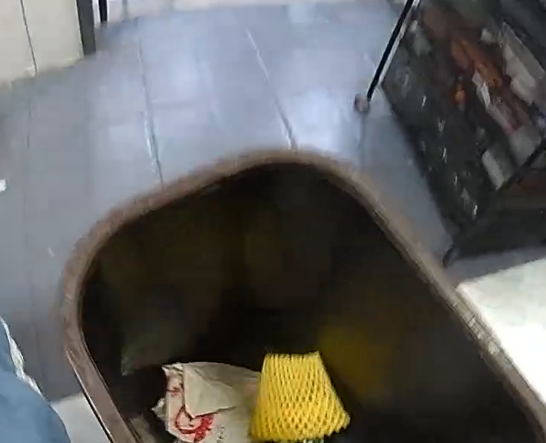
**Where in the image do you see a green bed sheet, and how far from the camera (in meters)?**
not in frame

**Point (256, 174) is how far from the camera, in meters? A rough figure will do. Digits only.**
0.31

**depth from camera for point (23, 80)
(Unit: meters) A rough figure will do. Digits only.**
1.12

**Locate the brown trash bin and estimate the distance from the camera (meters).**
(107, 247), 0.26 m

**Locate the crumpled paper wrapper with one point.**
(206, 404)

